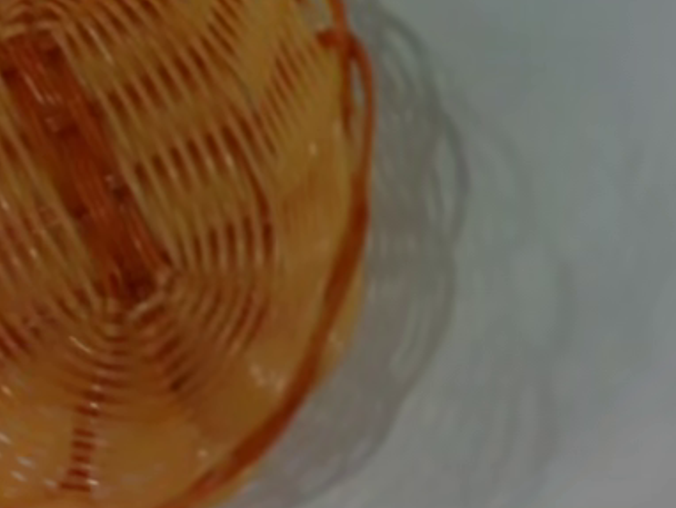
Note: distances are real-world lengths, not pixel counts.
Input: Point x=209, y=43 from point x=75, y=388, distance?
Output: 8.4 cm.
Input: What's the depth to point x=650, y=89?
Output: 25.5 cm.
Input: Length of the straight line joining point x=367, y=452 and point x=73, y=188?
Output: 9.0 cm.
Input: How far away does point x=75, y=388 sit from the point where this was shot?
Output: 23.2 cm.
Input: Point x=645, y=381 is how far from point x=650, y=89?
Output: 6.9 cm.
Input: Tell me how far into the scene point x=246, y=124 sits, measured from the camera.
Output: 24.1 cm.
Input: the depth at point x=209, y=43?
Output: 24.6 cm.
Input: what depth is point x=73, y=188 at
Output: 24.5 cm.
